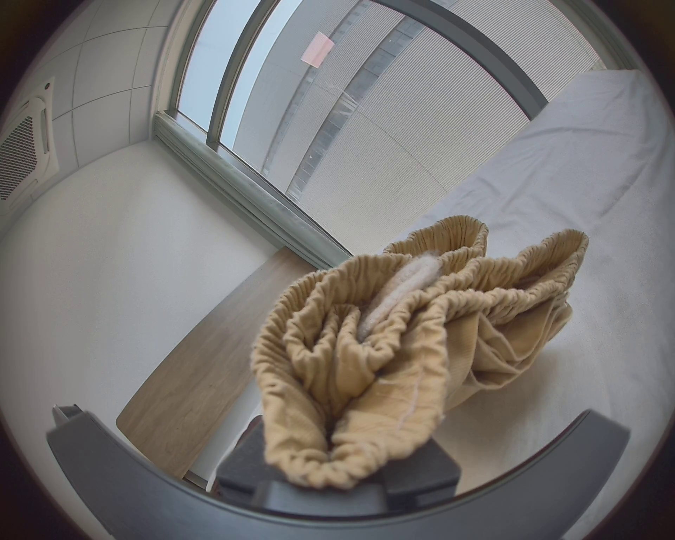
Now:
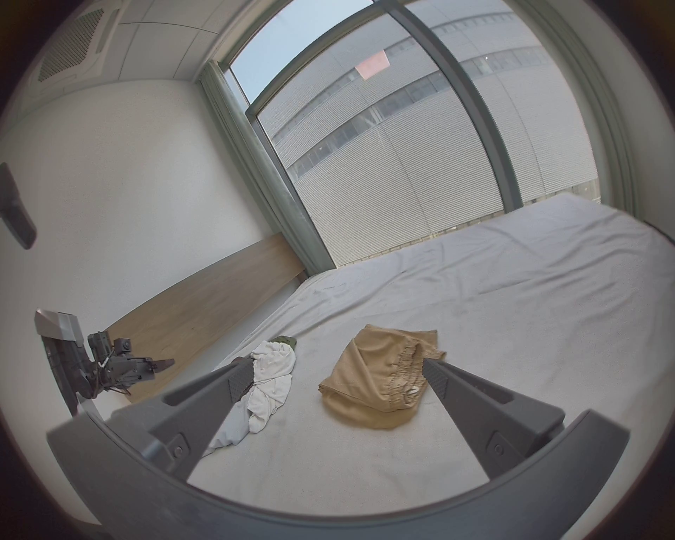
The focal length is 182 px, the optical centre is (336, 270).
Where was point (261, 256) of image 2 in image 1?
[269, 280]
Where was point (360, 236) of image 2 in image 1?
[373, 216]
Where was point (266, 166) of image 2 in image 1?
[242, 182]
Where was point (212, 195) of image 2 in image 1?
[199, 235]
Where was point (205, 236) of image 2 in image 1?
[202, 279]
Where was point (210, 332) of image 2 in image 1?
[232, 384]
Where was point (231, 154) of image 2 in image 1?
[208, 187]
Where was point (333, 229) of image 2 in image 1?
[339, 220]
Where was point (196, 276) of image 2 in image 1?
[201, 326]
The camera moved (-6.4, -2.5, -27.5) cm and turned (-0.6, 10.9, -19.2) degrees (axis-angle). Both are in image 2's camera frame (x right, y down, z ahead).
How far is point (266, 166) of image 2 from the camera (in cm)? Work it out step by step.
In image 1: (242, 182)
Lens distortion: too large to triangulate
Estimated depth: about 124.8 cm
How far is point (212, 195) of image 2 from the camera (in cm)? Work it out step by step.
In image 1: (199, 235)
Lens distortion: too large to triangulate
Estimated depth: about 115.5 cm
